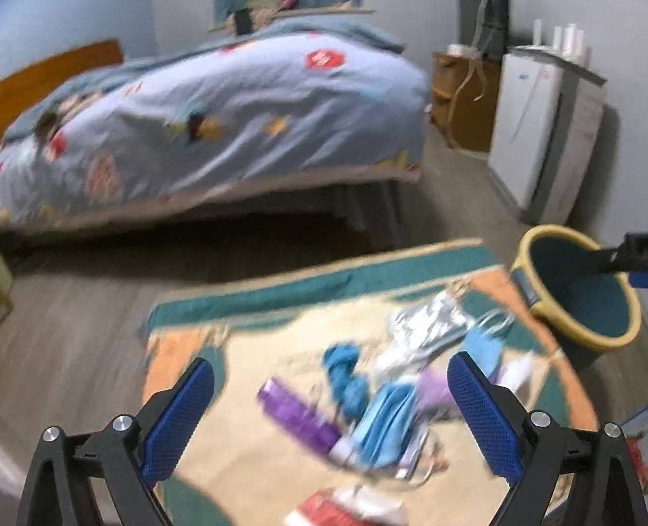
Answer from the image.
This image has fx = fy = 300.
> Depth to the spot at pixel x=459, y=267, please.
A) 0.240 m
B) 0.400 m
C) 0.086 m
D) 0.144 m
B) 0.400 m
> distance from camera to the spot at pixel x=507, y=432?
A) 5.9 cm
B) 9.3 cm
A) 5.9 cm
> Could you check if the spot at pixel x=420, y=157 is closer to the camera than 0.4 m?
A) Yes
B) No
B) No
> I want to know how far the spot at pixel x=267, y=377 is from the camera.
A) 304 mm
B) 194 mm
A) 304 mm
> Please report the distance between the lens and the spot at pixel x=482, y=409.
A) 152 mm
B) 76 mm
B) 76 mm
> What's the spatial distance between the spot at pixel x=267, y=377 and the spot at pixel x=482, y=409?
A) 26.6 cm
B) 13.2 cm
A) 26.6 cm
